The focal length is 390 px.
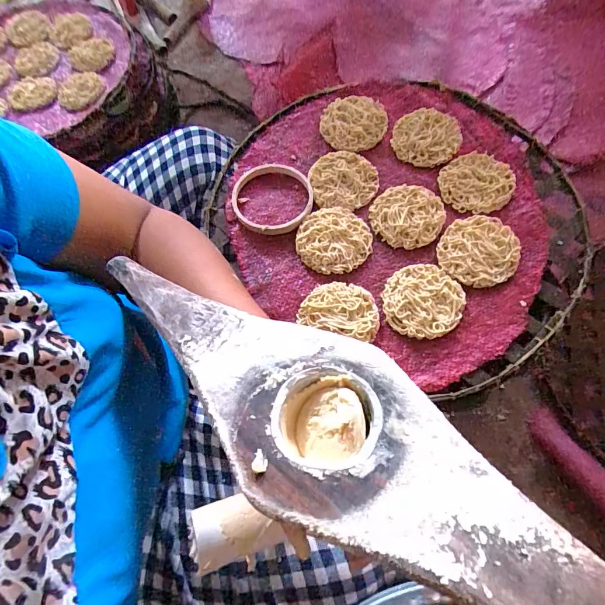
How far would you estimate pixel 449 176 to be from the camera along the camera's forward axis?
426 mm

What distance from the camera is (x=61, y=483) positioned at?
0.23 metres

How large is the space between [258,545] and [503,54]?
87.6 centimetres

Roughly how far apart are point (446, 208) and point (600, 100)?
21.37 inches

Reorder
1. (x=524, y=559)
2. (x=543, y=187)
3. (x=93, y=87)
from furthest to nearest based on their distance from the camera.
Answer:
1. (x=93, y=87)
2. (x=543, y=187)
3. (x=524, y=559)

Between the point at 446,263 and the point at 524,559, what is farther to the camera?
the point at 446,263

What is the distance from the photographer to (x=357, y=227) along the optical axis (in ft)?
1.34

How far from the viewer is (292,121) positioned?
473 mm

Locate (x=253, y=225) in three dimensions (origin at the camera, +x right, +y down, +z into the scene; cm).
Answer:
(-5.3, -8.3, 41.7)

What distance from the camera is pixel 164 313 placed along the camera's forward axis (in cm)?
17.8

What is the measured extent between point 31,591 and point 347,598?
0.803 feet

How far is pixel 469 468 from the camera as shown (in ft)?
0.41

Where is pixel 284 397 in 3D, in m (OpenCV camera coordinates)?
(-0.007, 0.036, 0.147)

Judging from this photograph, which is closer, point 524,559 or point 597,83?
point 524,559

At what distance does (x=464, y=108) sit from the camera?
0.46 m

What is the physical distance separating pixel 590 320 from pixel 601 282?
0.223 feet

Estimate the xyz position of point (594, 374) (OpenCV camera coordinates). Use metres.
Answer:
(0.410, 0.101, 0.551)

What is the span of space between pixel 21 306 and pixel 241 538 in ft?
0.59

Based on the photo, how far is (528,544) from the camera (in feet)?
0.37

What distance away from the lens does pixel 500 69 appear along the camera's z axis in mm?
714

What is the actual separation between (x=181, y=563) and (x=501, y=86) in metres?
0.87

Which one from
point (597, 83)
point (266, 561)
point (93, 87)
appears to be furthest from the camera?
point (597, 83)

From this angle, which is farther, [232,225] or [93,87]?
[93,87]
